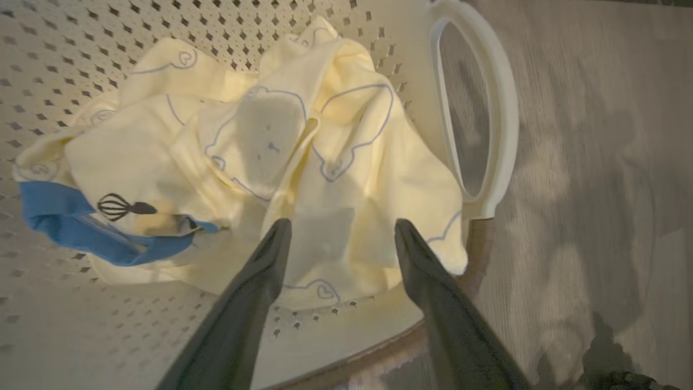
The depth of the blue scrap at 59,216 is seventeen centimetres.
Going straight from the blue scrap at 59,216 to point 348,179 covers twenty-one centimetres.
Looking through the camera, the pale yellow printed clothes at 303,141 is about fifteen centimetres away.
The z-distance from the camera to point 135,80 is eighteen centimetres.
The Euclidean distance from point 565,318 to the pale yellow printed clothes at 303,141 measures forty-five centimetres.
For point 273,31 versus point 348,179, closer to the camera is point 348,179.
In this image, the depth of point 331,296 is roughly thirteen centimetres.
